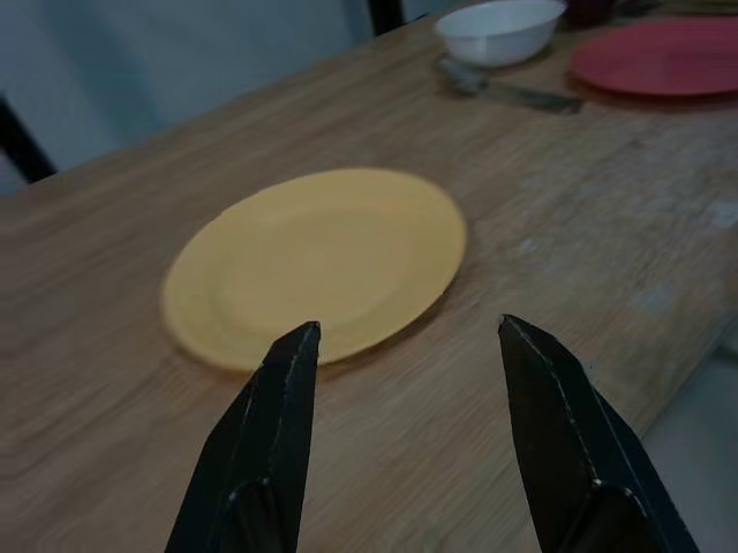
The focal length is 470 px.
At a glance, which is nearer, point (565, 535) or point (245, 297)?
point (565, 535)

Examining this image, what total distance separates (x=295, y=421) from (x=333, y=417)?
151 millimetres

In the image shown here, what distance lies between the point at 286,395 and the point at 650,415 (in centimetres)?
18.1

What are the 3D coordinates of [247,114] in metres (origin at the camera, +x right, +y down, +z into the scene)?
(-0.163, -0.199, 0.599)

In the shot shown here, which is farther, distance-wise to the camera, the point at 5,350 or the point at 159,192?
the point at 159,192

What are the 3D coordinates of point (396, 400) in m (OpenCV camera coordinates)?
(0.010, 0.062, 0.228)

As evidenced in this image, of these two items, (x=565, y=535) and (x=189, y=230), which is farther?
(x=189, y=230)

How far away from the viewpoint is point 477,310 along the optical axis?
0.263 m

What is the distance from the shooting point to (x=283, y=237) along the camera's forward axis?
1.175 feet

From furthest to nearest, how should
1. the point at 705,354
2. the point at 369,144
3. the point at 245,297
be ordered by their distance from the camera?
the point at 369,144 → the point at 245,297 → the point at 705,354

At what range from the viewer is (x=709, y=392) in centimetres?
20.5

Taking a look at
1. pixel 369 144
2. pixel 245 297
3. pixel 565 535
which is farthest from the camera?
pixel 369 144

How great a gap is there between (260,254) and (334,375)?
13.6 centimetres

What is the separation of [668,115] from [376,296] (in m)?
0.296

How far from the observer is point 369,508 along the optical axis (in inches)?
7.50

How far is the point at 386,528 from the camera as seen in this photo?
7.21 inches

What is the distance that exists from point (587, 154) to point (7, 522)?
42.2cm

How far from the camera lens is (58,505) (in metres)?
0.222

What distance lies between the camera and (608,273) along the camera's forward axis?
0.870 ft

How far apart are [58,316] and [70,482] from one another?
15.7 cm

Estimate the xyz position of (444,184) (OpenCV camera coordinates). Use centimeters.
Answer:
(5.4, -6.9, 37.4)

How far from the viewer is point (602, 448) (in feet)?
0.222

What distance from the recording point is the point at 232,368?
0.837ft
